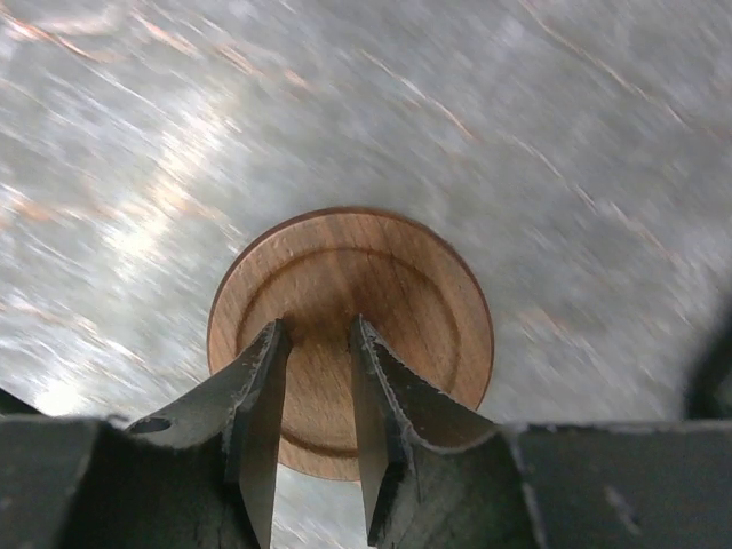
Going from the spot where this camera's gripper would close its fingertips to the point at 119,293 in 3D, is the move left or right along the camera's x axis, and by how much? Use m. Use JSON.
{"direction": "left", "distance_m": 0.066}

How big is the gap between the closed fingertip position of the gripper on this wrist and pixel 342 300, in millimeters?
12

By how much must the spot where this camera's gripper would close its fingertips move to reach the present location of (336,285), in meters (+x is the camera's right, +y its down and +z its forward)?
(0.006, -0.014, 0.002)

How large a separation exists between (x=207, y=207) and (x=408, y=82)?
71 millimetres

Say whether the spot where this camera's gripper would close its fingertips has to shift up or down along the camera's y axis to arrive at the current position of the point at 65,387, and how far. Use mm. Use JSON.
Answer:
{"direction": "down", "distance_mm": 22}

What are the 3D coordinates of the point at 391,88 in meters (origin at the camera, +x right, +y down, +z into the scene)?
(0.007, -0.054, 0.145)

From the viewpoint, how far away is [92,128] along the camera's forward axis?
0.474 ft

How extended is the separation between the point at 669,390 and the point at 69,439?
180 mm

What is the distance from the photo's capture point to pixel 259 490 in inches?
3.61

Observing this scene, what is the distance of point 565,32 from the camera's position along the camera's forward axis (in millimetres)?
143

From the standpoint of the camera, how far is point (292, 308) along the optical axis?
152mm

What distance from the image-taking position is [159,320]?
157 millimetres

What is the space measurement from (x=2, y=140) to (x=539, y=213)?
167 millimetres

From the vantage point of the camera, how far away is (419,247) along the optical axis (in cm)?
15.1

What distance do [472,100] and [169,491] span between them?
0.132 meters

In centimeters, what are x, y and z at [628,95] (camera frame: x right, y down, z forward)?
(7.4, -5.1, 14.7)

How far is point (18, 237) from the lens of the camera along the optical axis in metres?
0.151

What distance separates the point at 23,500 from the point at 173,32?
14.4cm

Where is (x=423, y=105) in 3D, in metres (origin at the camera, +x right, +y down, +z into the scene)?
(0.017, -0.049, 0.146)

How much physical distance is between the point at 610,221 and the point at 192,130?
129 millimetres

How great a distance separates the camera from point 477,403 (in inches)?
6.42

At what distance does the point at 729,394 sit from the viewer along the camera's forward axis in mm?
149
